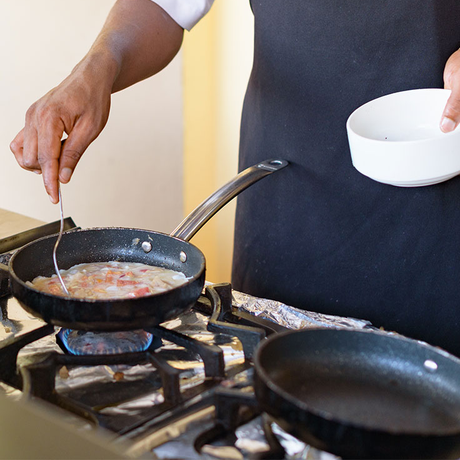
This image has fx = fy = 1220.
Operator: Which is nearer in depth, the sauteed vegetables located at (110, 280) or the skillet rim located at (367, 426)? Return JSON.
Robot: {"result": "skillet rim"}
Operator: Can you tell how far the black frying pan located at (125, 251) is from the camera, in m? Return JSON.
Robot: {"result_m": 1.417}
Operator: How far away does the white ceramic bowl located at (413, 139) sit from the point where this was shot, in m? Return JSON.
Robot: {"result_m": 1.488}
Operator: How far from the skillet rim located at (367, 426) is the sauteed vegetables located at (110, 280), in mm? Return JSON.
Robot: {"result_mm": 436}
